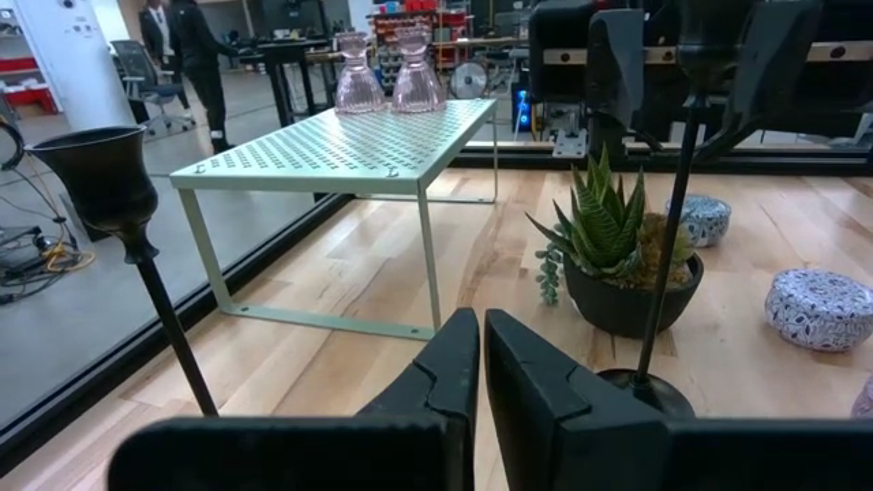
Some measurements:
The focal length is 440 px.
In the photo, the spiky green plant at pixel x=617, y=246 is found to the right of the gripper.
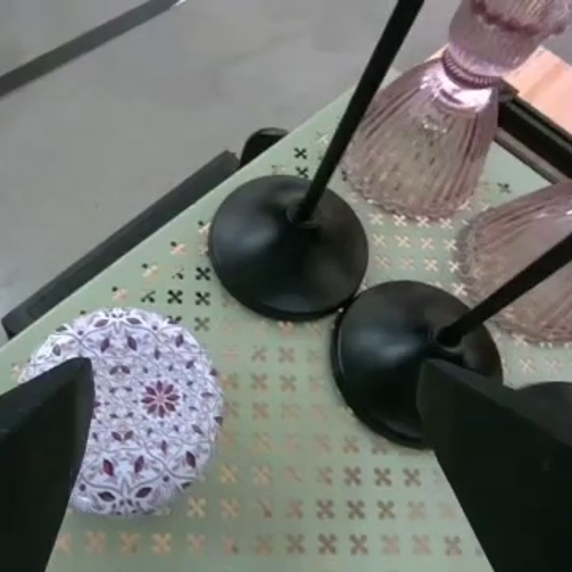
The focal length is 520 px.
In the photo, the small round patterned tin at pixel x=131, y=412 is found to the left of the gripper.
